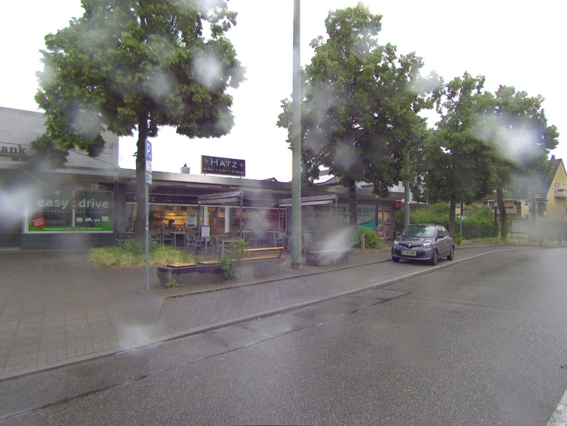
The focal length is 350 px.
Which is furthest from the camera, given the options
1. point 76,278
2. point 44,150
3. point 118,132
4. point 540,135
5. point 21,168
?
point 540,135

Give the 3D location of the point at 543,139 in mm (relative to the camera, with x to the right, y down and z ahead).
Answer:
(20176, -5489, 27671)

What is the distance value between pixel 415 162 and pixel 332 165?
10069 mm

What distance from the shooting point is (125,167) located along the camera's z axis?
17.3 meters

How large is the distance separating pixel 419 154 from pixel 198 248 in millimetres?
17472

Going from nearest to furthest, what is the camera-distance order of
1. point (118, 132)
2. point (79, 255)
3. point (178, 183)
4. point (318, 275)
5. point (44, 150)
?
point (318, 275), point (118, 132), point (44, 150), point (79, 255), point (178, 183)

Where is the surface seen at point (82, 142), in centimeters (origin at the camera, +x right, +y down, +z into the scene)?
(-787, -266, 1351)

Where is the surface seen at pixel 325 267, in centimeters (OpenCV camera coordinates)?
(135, 171, 1143)

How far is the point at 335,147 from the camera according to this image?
58.5ft

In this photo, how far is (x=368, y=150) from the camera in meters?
19.2

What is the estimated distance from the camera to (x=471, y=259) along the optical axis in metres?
14.8

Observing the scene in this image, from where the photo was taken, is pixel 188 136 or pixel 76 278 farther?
pixel 188 136

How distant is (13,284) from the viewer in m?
7.86

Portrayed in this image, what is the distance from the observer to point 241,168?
69.3 ft

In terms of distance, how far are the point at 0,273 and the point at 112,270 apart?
2783mm

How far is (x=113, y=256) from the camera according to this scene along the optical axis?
39.9 feet

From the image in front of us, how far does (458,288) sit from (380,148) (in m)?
12.1

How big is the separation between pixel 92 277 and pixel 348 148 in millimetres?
13911

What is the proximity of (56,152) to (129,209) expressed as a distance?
24.3ft

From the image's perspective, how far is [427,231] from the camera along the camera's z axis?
14.3 meters

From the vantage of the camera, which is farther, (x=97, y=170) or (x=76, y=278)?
(x=97, y=170)

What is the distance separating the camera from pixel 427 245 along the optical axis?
13.5 meters
